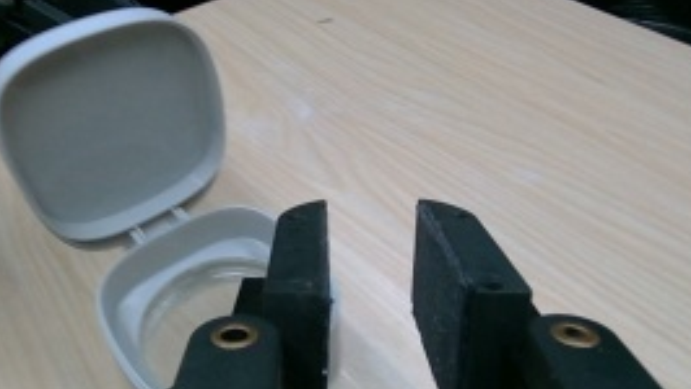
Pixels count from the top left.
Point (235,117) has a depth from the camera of 43.1 centimeters.
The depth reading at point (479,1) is 57.6 centimeters.
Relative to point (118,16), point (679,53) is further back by 33.7 centimeters.
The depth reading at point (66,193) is 19.0 centimeters.
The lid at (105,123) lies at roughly 18.6 centimeters from the camera.
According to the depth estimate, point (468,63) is 49.1 centimeters from the camera.
